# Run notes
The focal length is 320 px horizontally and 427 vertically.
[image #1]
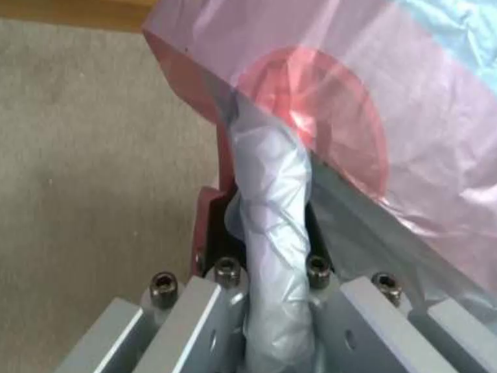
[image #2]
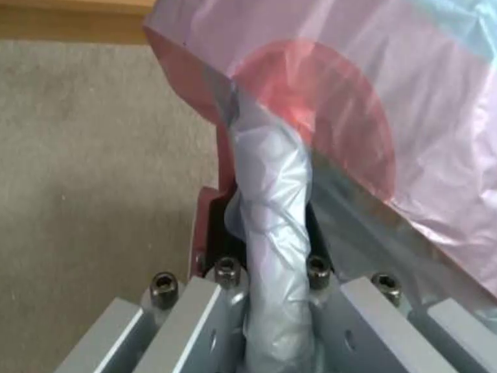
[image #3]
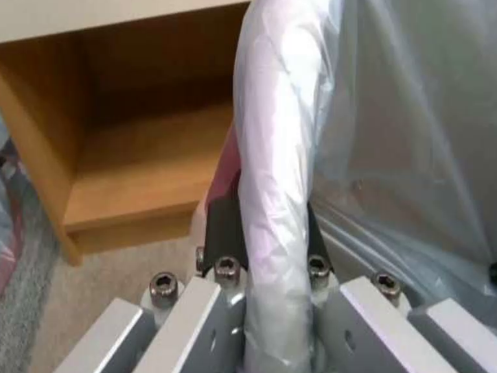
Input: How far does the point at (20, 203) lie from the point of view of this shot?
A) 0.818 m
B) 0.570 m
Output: B) 0.570 m
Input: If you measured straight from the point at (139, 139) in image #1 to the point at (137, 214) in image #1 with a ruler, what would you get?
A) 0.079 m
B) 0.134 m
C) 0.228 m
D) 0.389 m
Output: A) 0.079 m
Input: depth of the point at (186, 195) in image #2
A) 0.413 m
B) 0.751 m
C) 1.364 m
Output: A) 0.413 m
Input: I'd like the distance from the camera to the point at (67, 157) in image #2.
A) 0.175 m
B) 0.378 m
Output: B) 0.378 m
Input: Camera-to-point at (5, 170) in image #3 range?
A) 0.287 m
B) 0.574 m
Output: B) 0.574 m
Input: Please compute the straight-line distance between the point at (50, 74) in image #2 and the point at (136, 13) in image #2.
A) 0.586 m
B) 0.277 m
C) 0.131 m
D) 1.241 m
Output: C) 0.131 m
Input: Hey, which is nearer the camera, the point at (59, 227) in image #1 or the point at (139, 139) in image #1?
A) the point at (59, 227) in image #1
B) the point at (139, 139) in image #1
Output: A) the point at (59, 227) in image #1
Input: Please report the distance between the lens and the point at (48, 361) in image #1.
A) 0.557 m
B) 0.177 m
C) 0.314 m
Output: C) 0.314 m
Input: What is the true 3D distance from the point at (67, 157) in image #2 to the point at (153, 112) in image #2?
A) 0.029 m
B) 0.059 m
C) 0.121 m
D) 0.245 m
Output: C) 0.121 m
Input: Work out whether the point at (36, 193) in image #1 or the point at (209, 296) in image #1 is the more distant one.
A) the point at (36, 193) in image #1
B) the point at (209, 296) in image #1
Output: A) the point at (36, 193) in image #1
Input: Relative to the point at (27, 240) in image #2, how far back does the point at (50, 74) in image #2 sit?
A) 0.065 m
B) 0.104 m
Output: A) 0.065 m
